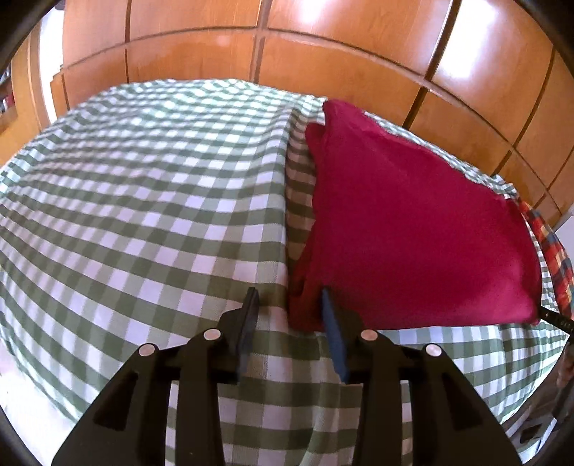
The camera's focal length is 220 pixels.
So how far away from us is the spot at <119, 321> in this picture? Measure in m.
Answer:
Approx. 0.100 m
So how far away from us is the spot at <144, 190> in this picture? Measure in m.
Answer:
Approx. 0.171 m
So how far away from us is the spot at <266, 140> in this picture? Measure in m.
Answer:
Approx. 0.229 m
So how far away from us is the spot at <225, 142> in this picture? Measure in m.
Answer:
Approx. 0.234 m
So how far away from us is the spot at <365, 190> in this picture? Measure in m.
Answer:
Approx. 0.159 m
